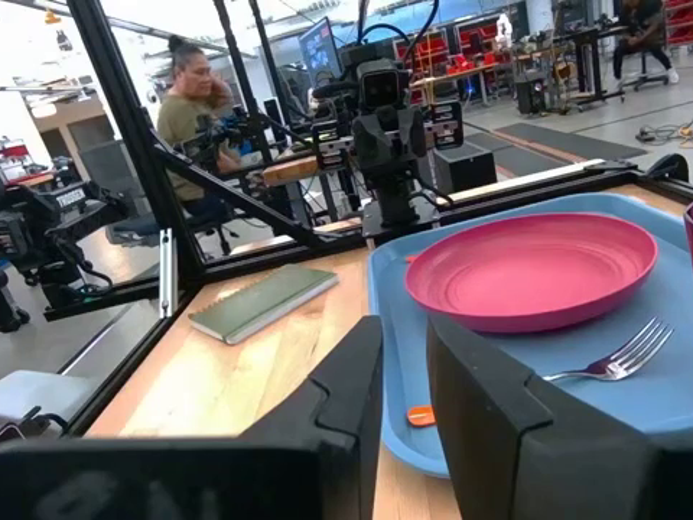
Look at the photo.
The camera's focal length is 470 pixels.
Query: What depth would a depth sensor at the camera report for point [559, 156]? Reply in plain English.
Result: It's 3.24 metres away.
Query: How far does the camera sit from point [679, 457]? Reply in plain English.
Result: It's about 0.03 metres away.
Query: Tell me how far it is between point [498, 431] and point [643, 133]. Reply in plain English.
Result: Looks like 4.00 metres.
Query: Estimate the distance between the camera and point [481, 165]. Reply in plain English.
Result: 2.22 metres.
Query: How far are point [559, 156] and point [481, 165] from each other? Reply in plain English.
Result: About 1.37 metres.
Query: how far away is point [679, 457] from point [293, 296]
Reply in plain English.
Result: Best guess: 0.60 metres.
Query: depth from camera for point [26, 145]
Reply in plain English.
Result: Looks like 4.11 metres.
Query: Give me the depth of point [293, 296]. Reply in plain English.
Result: I'd say 0.63 metres.
